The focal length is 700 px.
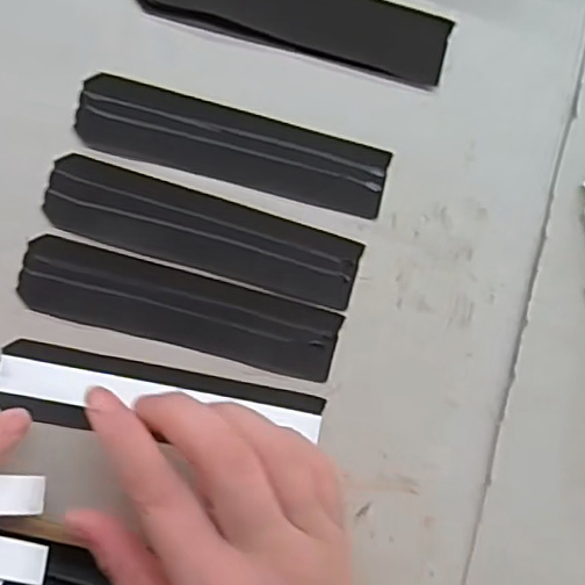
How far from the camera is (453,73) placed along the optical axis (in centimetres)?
34.7

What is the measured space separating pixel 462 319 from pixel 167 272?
5.50 inches

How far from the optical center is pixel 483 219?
0.350 meters

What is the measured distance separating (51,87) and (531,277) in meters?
0.236

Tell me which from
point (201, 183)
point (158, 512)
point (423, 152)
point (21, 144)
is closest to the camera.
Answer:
point (158, 512)

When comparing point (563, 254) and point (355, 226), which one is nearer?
point (355, 226)

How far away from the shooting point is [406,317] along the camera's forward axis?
0.334 m

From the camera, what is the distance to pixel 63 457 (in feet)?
0.908

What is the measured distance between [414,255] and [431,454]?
91 mm

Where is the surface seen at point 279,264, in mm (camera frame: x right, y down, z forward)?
(-8, -12, 313)

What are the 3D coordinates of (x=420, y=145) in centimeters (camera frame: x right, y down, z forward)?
(5.5, -6.7, 34.0)

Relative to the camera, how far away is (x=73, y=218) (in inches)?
11.18

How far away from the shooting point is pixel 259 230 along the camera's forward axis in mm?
311

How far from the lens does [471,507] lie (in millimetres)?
337

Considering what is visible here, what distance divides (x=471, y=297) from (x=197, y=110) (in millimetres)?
153

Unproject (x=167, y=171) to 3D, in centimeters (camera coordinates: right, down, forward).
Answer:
(-5.6, -5.3, 30.0)

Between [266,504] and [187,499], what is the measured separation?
0.090 ft

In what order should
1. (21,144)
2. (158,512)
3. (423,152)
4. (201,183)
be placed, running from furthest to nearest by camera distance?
(423,152)
(201,183)
(21,144)
(158,512)

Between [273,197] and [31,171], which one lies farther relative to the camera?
[273,197]

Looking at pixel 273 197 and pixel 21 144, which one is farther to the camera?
pixel 273 197

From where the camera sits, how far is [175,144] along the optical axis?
300 millimetres

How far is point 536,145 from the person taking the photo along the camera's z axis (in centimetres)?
36.0

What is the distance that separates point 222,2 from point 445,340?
182mm
